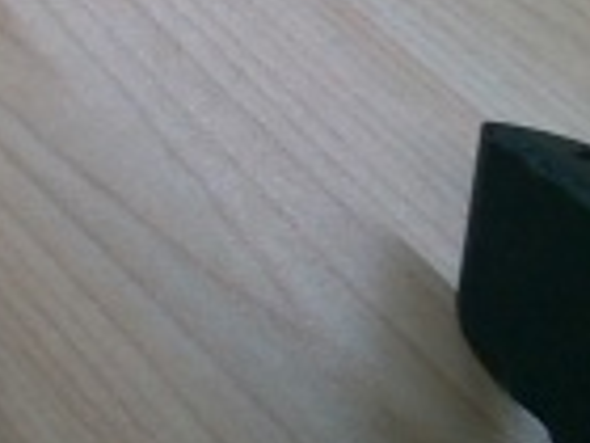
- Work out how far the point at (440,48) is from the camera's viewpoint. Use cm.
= 12.8
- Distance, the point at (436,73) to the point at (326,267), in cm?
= 3.2
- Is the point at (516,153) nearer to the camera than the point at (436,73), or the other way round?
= point at (516,153)
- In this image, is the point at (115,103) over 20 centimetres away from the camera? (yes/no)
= No
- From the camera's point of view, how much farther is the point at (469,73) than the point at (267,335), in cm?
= 2.0
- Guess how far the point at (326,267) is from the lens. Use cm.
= 11.2
